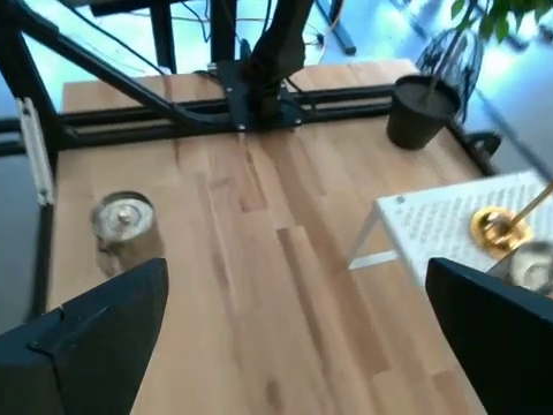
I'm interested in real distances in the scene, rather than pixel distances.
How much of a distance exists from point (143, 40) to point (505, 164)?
2.120 meters

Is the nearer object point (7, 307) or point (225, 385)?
point (225, 385)

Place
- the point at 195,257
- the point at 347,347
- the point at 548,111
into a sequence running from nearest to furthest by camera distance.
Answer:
1. the point at 347,347
2. the point at 195,257
3. the point at 548,111

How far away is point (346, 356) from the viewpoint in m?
0.475

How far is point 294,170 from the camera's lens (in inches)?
25.84

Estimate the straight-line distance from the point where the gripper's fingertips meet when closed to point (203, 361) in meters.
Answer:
0.393

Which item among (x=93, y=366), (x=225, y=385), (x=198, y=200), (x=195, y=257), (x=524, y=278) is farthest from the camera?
(x=198, y=200)

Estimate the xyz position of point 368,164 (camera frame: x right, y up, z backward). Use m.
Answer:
(0.167, 0.079, -0.686)

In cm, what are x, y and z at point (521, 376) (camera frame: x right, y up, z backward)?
(4.9, -3.4, -7.4)

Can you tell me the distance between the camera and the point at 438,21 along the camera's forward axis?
9.568ft

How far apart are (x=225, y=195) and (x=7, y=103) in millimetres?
1918

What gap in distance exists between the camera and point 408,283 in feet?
1.796

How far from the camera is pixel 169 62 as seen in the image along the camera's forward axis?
164.7cm

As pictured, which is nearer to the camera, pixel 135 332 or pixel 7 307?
pixel 135 332

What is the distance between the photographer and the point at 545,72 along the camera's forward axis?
8.580 feet

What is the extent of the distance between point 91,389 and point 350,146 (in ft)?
2.233

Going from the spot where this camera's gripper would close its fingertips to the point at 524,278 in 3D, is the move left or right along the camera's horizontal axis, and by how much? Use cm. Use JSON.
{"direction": "right", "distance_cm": 18.0}

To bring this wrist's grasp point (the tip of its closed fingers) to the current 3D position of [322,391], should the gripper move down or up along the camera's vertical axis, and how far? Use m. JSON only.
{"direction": "down", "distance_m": 0.202}

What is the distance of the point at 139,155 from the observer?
63.8 cm

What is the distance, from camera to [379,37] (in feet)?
8.774

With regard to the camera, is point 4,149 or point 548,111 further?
point 548,111

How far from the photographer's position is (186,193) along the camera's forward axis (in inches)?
23.62

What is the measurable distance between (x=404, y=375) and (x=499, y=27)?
452 millimetres

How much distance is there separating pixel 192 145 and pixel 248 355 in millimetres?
376

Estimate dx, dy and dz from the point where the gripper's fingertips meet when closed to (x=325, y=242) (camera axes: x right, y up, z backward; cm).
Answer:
(6.6, -3.5, -46.5)

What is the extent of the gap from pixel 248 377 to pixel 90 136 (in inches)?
18.54

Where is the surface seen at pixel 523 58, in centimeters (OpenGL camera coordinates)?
(178.4, 107.9, -270.3)
